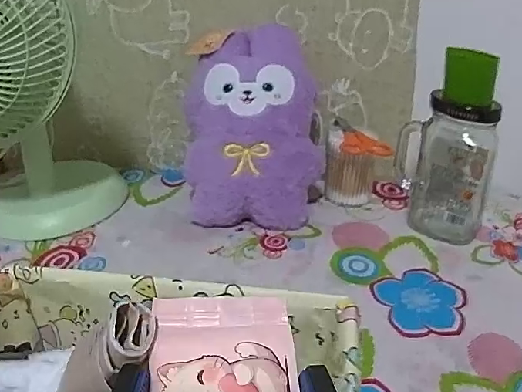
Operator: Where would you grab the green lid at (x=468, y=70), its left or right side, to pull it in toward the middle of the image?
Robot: left
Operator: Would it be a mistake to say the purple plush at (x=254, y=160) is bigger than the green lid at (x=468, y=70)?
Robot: no
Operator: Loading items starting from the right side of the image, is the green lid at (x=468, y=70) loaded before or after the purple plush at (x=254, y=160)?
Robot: before
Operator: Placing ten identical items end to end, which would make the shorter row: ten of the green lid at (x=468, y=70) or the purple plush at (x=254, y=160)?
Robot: the green lid
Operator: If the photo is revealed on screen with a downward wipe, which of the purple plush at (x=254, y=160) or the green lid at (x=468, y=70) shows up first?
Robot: the green lid
